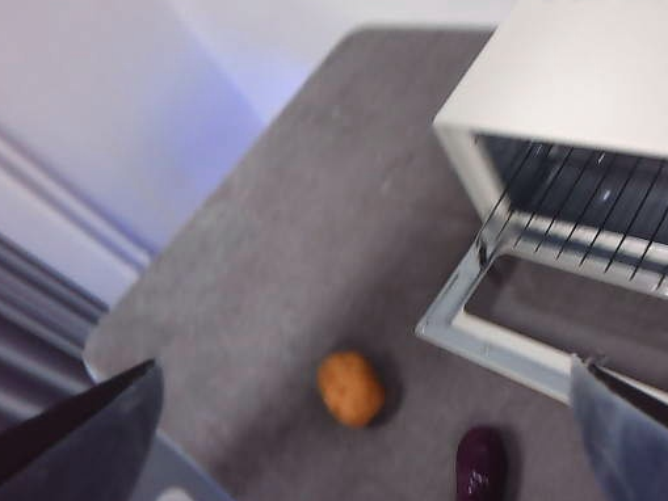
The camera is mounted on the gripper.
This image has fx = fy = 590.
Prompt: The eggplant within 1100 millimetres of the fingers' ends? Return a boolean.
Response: true

